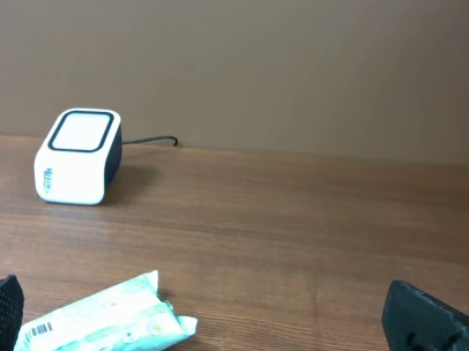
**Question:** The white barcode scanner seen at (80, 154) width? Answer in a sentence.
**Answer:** The white barcode scanner seen at (80, 154) has a width of 4.0 inches.

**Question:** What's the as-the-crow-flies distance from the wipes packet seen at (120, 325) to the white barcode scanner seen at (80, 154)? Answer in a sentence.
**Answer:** The distance from the wipes packet seen at (120, 325) to the white barcode scanner seen at (80, 154) is 9.6 inches.

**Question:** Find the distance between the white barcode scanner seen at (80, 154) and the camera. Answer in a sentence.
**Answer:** The scene depth at the white barcode scanner seen at (80, 154) is 17.9 inches.

